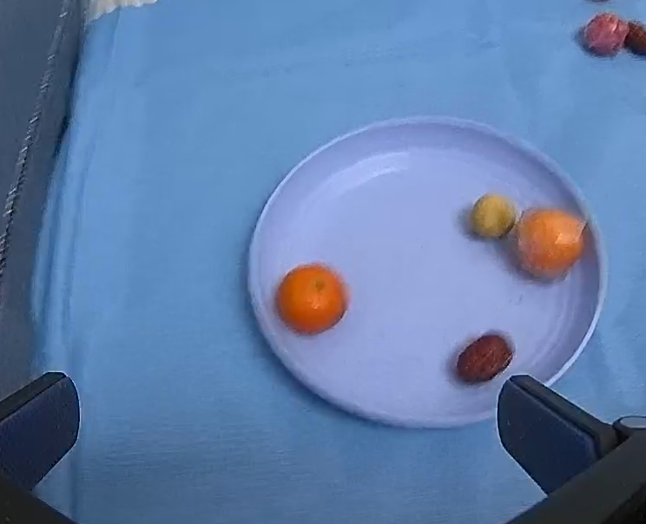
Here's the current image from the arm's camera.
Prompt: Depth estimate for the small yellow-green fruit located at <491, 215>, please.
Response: 361 mm.

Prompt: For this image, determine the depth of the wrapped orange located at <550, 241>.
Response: 337 mm.

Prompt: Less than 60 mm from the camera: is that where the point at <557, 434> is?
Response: No.

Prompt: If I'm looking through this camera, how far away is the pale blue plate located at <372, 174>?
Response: 401 mm.

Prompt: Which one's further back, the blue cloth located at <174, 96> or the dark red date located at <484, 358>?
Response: The blue cloth.

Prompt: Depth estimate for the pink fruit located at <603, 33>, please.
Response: 436 mm.

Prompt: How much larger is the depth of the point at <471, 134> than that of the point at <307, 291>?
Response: 58 mm.

